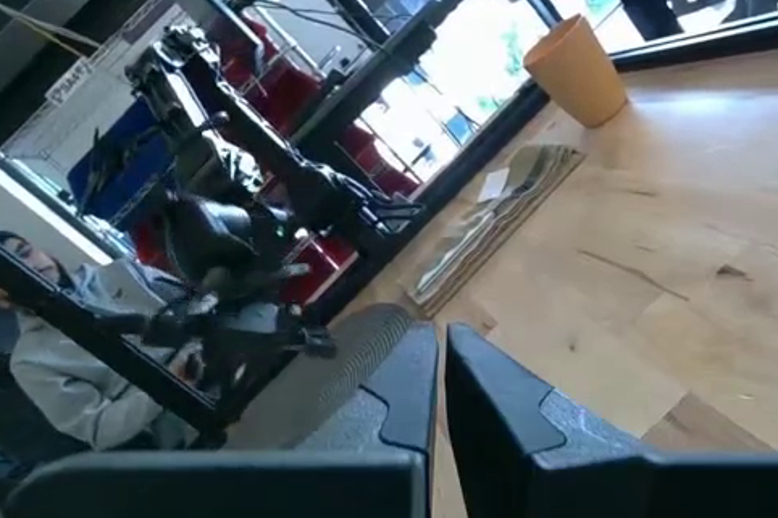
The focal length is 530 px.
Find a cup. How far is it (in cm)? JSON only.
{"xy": [568, 65], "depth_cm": 54.4}
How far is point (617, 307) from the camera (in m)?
0.345
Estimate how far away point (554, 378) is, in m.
0.341
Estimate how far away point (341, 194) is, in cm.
72.5
